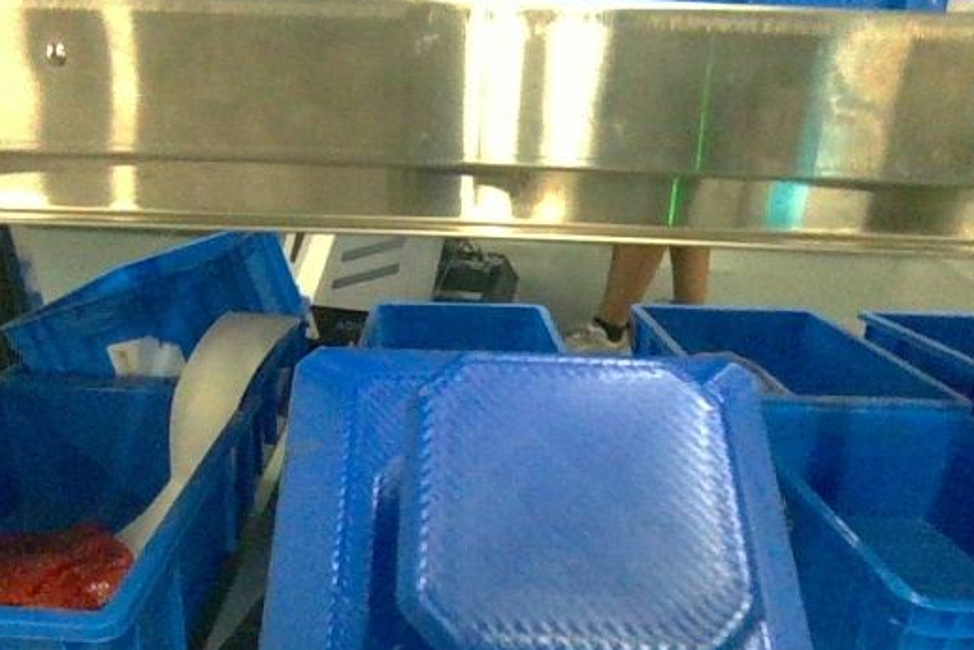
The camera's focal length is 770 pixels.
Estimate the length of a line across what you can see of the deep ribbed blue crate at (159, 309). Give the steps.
Actual span ≈ 41.5 cm
Edge pixels: (21, 357), (287, 266)
Apparent span = √((287 − 21)² + (357 − 266)²) = 281 px
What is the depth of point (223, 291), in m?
1.017
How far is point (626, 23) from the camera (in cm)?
29.6
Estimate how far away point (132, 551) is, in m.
0.866
